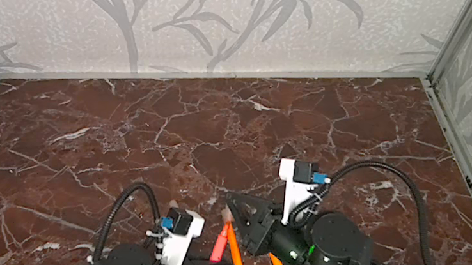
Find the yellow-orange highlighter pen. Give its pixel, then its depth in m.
(237, 260), 0.907 m
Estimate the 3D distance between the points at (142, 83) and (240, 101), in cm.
25.7
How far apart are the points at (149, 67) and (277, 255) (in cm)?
73.0
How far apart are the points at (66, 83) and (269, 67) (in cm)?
54.3
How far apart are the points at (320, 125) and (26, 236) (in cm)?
71.1
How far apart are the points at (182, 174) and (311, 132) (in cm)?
33.0
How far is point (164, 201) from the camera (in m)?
1.000
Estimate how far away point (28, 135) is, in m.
1.126
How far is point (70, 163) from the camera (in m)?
1.069
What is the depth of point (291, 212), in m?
0.637
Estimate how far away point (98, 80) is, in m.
1.242
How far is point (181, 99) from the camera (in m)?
1.193
